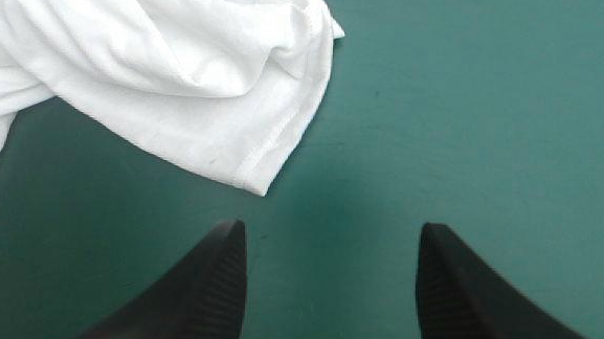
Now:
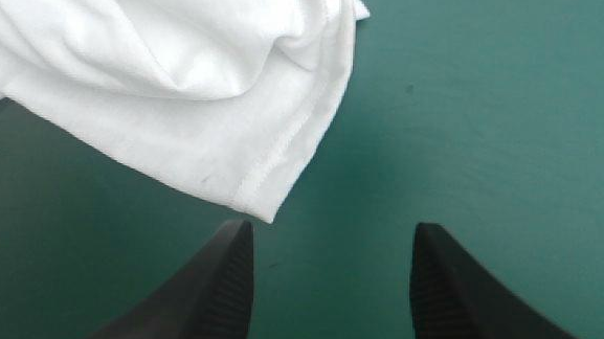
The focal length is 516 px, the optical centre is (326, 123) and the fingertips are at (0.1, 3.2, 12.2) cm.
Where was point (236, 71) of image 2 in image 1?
[240, 75]
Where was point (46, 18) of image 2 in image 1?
[96, 30]
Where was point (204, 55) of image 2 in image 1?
[216, 62]
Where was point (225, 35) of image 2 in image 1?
[234, 45]
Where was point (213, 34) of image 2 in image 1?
[224, 45]
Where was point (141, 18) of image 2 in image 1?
[169, 34]
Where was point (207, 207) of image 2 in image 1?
[213, 186]
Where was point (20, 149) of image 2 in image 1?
[63, 138]
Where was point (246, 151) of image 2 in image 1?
[246, 140]
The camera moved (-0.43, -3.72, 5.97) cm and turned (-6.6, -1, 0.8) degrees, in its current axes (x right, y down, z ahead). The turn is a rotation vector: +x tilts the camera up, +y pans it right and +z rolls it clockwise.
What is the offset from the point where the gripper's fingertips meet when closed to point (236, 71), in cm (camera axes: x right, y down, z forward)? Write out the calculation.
In image 1: (240, 75)
Lens distortion: small
With the camera's turn undone = (240, 75) rotated by (6.6, 1, -0.8) degrees = (247, 16)
Shift in y = 16 - 71 = -55 px
Pixels from centre = 16 - 123 = -107 px
Depth = (focal length * move down - pixels from centre * move ahead) / shift = (516 * (-3.72) - (-107) * 5.97) / (-55) = (-1919.52 - (-638.79)) / (-55) = -1280.73 / (-55) = 23.3 cm
Right of the camera = (x - centre x) * depth / focal length = (236 - 326) * 23.3 / 516 = -4.1 cm
Down from the camera = (y - centre y) * depth / focal length = (71 - 123) * 23.3 / 516 = -2.3 cm
From the fingertips = (right, down, depth) - fingertips = (-4.1, -2.3, 23.3) - (0.1, 3.2, 12.2) = (-4.2, -5.5, 11.1) cm
Between the fingers? no
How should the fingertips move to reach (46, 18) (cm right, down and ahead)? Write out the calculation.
In image 1: (96, 30)
Lens distortion: small
With the camera's turn undone = (96, 30) rotated by (6.6, 1, -0.8) degrees = (99, -29)
Shift in x = 99 - 46 = 53 px
Pixels from centre = 99 - 326 = -227 px
Depth = (focal length * move right - pixels from centre * move ahead) / shift = (516 * (-0.43) - (-227) * 5.97) / 53 = (-221.88 - (-1355.19)) / 53 = 1133.31 / 53 = 21.4 cm
Right of the camera ~ -11.4 cm
Down from the camera ~ -4.3 cm
From the fingertips = (right, down, depth) - fingertips = (-11.4, -4.3, 21.4) - (0.1, 3.2, 12.2) = (-11.5, -7.5, 9.2) cm
Between the fingers? no
